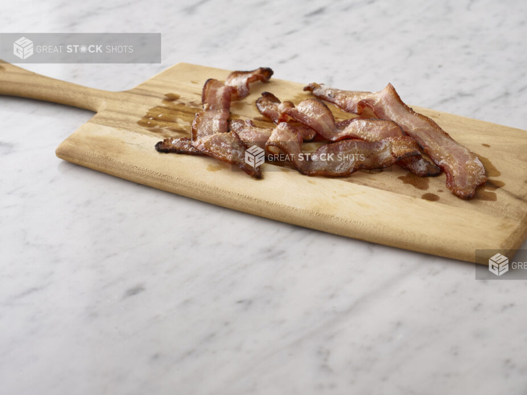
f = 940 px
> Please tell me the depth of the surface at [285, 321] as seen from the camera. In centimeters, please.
Depth: 58.1 cm.
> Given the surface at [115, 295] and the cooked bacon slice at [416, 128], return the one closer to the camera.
That would be the surface at [115, 295].
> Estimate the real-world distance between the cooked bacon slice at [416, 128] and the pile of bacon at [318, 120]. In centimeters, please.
My estimate is 7.5 cm.
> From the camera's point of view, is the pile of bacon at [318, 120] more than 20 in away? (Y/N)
Y
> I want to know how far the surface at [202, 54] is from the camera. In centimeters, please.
It's about 91.2 cm away.
